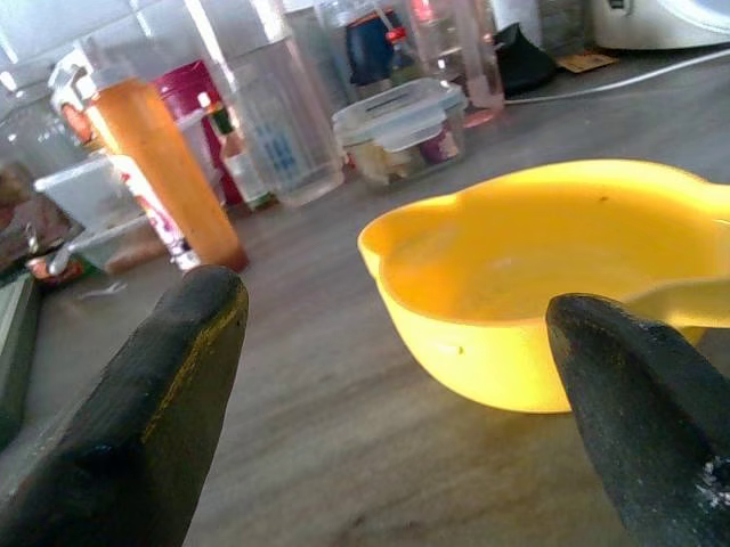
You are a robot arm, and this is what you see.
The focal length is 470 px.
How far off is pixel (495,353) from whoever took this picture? About 0.136 metres.
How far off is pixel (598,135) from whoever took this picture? About 0.354 metres.
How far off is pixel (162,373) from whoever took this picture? About 0.064 metres.
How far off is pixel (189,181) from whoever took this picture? About 0.342 metres.
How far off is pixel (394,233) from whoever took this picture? About 0.209 metres.
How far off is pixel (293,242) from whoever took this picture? About 0.387 metres.
